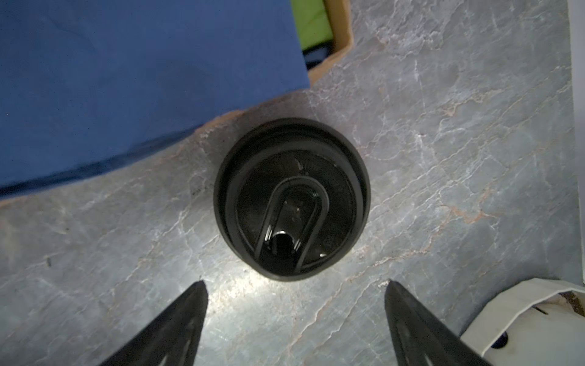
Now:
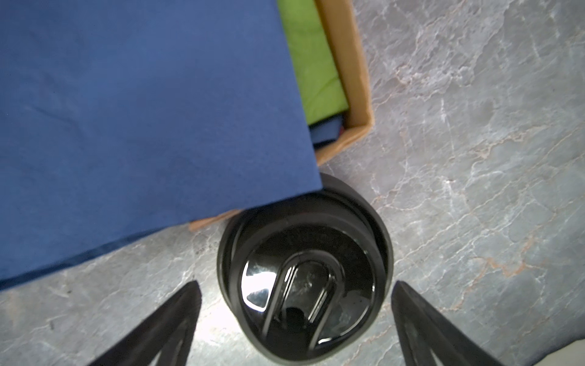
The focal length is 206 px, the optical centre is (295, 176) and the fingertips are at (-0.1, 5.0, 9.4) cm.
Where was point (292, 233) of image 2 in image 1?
[283, 159]
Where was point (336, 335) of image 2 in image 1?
[320, 256]
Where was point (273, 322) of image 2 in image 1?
[265, 248]
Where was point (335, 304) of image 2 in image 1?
[319, 228]
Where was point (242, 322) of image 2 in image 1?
[237, 243]
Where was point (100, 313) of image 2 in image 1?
[98, 251]
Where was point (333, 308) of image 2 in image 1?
[317, 232]
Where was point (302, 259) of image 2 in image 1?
[292, 184]
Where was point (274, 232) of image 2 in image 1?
[267, 157]
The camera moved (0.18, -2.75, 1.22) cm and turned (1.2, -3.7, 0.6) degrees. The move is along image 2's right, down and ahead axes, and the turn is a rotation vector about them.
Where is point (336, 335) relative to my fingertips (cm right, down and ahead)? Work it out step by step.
Match in image 1: (320, 256)
Lens distortion: small
With the camera's turn undone = (320, 256) rotated by (-1.2, 3.7, -0.6) degrees = (335, 262)
Shift in y = 262 - 335 = -73 px
Pixels from centre = 262 - 176 = 86 px
Depth = (focal length * move down - pixels from centre * move ahead) / shift = (206 * (-2.75) - 86 * 1.22) / (-73) = (-566.5 - 104.92) / (-73) = -671.42 / (-73) = 9.2 cm
Right of the camera: about 1.8 cm
Down from the camera: about 6.6 cm
Offset = (right, down, depth) - fingertips = (1.8, 6.6, 9.2) - (-0.1, 5.0, 9.4) = (1.9, 1.6, -0.2) cm
Is that point where the fingertips would close? maybe
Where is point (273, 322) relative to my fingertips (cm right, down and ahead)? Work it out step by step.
Match in image 1: (265, 248)
Lens distortion: small
With the camera's turn undone = (265, 248) rotated by (-1.2, 3.7, -0.6) degrees = (279, 253)
Shift in y = 253 - 322 = -69 px
Pixels from centre = 253 - 176 = 77 px
Depth = (focal length * move down - pixels from centre * move ahead) / shift = (206 * (-2.75) - 77 * 1.22) / (-69) = (-566.5 - 93.94) / (-69) = -660.44 / (-69) = 9.6 cm
Right of the camera: about -1.0 cm
Down from the camera: about 6.4 cm
Offset = (right, down, depth) - fingertips = (-1.0, 6.4, 9.6) - (-0.1, 5.0, 9.4) = (-0.9, 1.4, 0.2) cm
Is that point where the fingertips would close? maybe
